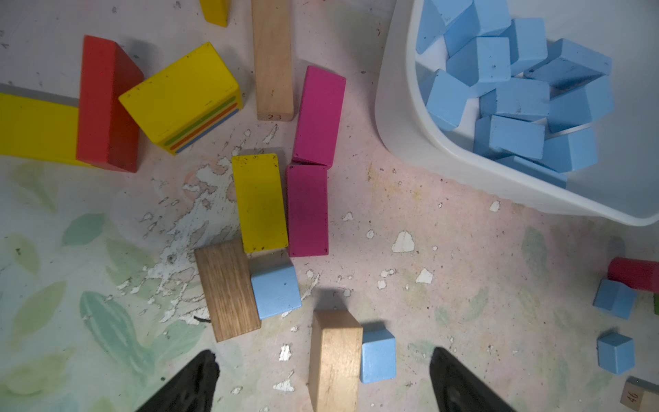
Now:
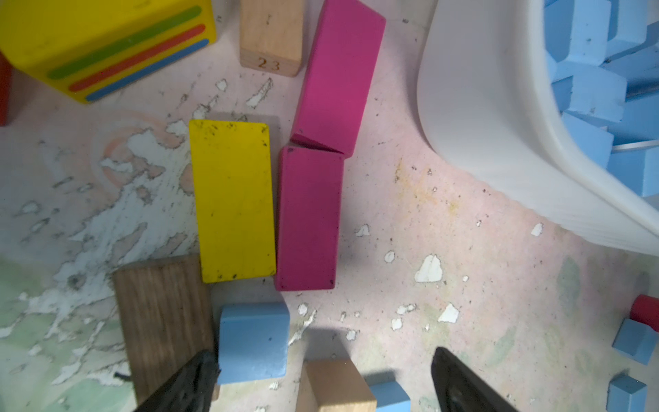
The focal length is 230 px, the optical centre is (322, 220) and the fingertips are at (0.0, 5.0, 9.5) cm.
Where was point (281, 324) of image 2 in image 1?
[291, 275]
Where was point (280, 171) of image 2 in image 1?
[286, 180]
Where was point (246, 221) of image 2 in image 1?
[268, 213]
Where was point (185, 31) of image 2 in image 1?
[227, 108]
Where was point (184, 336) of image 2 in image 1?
[236, 286]
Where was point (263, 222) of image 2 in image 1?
[278, 213]
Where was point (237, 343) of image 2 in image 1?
[266, 289]
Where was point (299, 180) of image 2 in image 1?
[298, 185]
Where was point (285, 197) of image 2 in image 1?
[290, 196]
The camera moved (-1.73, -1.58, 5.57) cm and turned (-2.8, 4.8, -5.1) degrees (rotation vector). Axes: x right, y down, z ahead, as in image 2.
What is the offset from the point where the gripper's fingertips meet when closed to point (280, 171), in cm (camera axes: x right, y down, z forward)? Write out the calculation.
Same point in image 1: (286, 180)
Lens distortion: small
Without the rotation = (286, 180) rotated by (2.8, -4.8, 5.1) degrees = (270, 164)
Parallax in x = 270 - 280 = -10 px
Pixels from centre = 270 - 322 = -52 px
Depth = (focal length × move right - pixels from centre × move ahead) / parallax = (230 × (-1.73) - (-52) × 5.57) / (-10) = (-397.9 - (-289.64)) / (-10) = -108.26 / (-10) = 10.8 cm
Right of the camera = (x - centre x) × depth / focal length = (280 - 322) × 10.8 / 230 = -2.0 cm
Down from the camera = (y - centre y) × depth / focal length = (171 - 220) × 10.8 / 230 = -2.3 cm
Offset = (right, down, depth) - fingertips = (-2.0, -2.3, 10.8) - (0.0, 5.0, 9.5) = (-2.0, -7.3, 1.3) cm
If I closed now, would that point be between the fingertips? no
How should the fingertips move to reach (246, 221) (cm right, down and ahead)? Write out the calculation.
Same point in image 1: (268, 213)
Lens distortion: small
Without the rotation = (268, 213) rotated by (2.8, -4.8, 5.1) degrees = (248, 196)
Parallax in y = 196 - 221 = -25 px
Pixels from centre = 196 - 220 = -24 px
Depth = (focal length × move down - pixels from centre × move ahead) / parallax = (230 × (-1.58) - (-24) × 5.57) / (-25) = (-363.4 - (-133.68)) / (-25) = -229.72 / (-25) = 9.2 cm
Right of the camera = (x - centre x) × depth / focal length = (246 - 322) × 9.2 / 230 = -3.0 cm
Down from the camera = (y - centre y) × depth / focal length = (221 - 220) × 9.2 / 230 = 0.0 cm
Offset = (right, down, depth) - fingertips = (-3.0, 0.0, 9.2) - (0.0, 5.0, 9.5) = (-3.0, -5.0, -0.3) cm
If I closed now, would that point be between the fingertips? no
